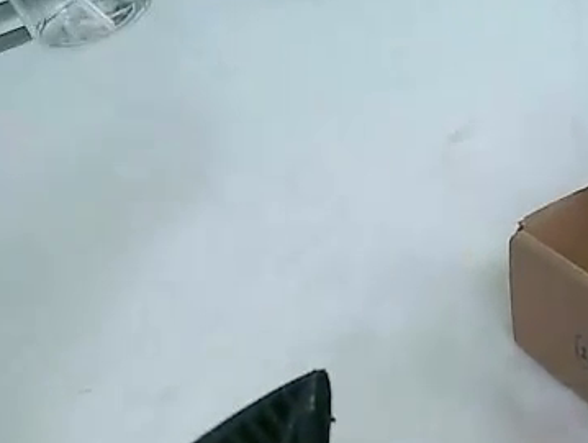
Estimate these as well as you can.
Query: For this image, determine the depth of the point at (18, 422).
Result: around 29.9 cm
Query: For this image, determine the depth of the point at (136, 342).
Result: around 32.5 cm
Query: For this image, determine the depth of the point at (379, 7).
Result: around 61.8 cm
